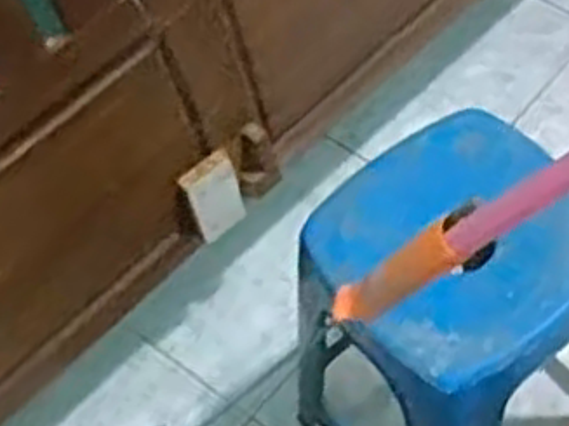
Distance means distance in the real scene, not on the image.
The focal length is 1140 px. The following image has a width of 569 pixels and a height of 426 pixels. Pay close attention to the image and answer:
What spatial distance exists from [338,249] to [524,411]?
1.530ft

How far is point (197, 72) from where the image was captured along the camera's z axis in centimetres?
122.3

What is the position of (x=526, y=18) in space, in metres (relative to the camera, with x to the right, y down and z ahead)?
(0.353, -0.285, 1.651)

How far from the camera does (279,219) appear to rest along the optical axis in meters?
1.595

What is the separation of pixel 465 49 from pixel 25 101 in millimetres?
799

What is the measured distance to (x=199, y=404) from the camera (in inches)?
56.82

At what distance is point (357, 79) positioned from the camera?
64.19 inches

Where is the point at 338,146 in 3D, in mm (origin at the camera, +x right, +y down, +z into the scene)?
(79, -93, 1635)

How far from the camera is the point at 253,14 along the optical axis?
1.559 m

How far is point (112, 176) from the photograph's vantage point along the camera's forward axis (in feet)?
4.092

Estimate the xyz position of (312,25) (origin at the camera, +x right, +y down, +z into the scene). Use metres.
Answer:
(0.042, -0.255, 1.591)

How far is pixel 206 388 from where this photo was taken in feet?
4.811

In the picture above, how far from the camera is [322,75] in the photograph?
1621 mm

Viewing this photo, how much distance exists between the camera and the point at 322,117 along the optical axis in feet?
5.367
